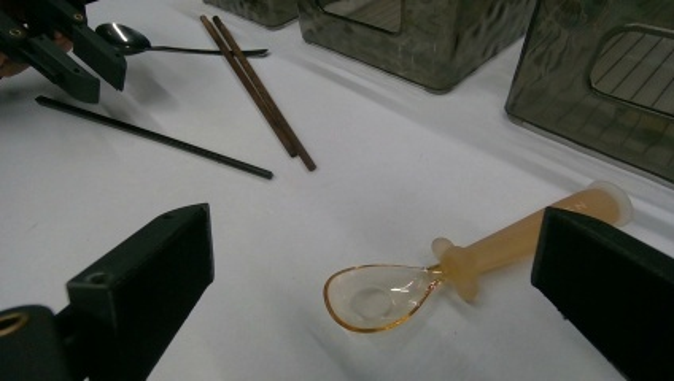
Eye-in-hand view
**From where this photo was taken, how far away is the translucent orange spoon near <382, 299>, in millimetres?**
137 millimetres

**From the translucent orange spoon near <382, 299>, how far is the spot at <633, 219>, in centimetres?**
11.5 centimetres

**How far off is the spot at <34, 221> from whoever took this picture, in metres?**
0.195 metres

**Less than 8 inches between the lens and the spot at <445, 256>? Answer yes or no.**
yes

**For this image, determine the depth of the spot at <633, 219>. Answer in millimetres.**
149 millimetres

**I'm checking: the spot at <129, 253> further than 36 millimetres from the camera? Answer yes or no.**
yes

